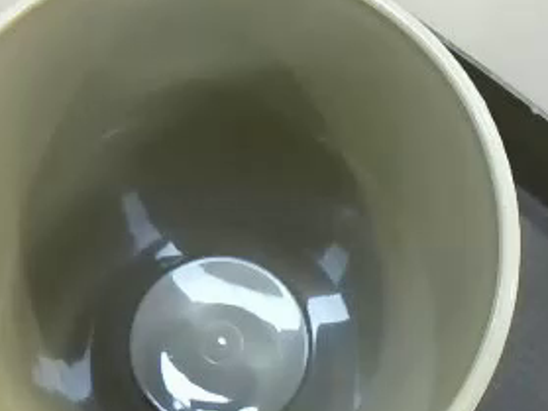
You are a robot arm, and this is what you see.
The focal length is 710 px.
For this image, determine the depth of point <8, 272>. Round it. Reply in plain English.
Point <8, 272> lies at roughly 13 centimetres from the camera.
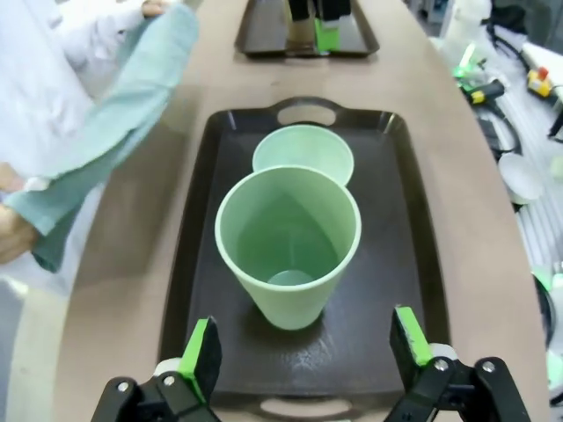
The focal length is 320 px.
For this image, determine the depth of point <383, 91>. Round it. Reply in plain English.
Point <383, 91> lies at roughly 51 centimetres from the camera.
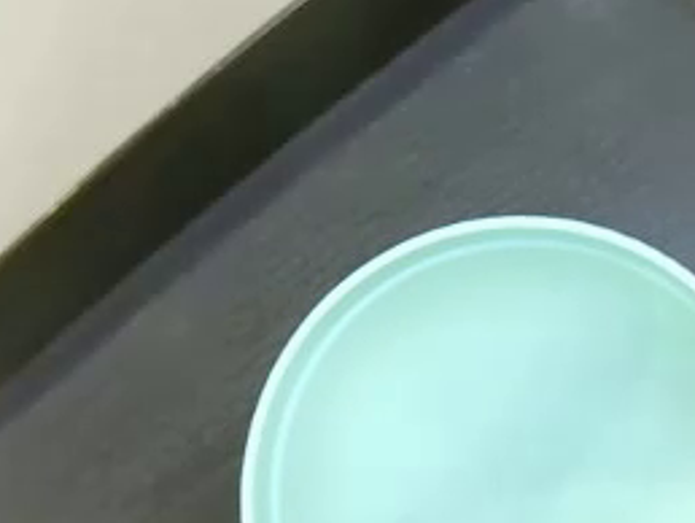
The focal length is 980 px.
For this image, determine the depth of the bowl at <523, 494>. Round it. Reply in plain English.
The bowl at <523, 494> lies at roughly 22 centimetres from the camera.
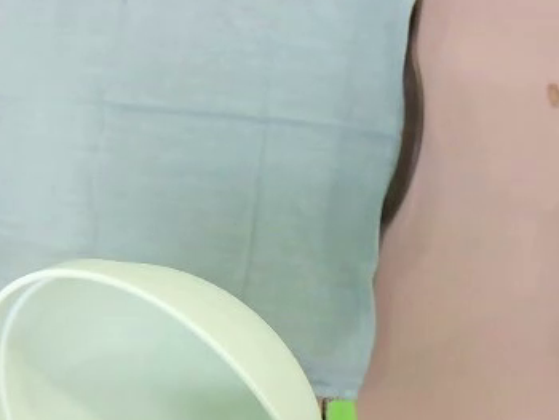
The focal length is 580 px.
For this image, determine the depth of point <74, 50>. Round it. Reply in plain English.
Point <74, 50> lies at roughly 38 centimetres from the camera.
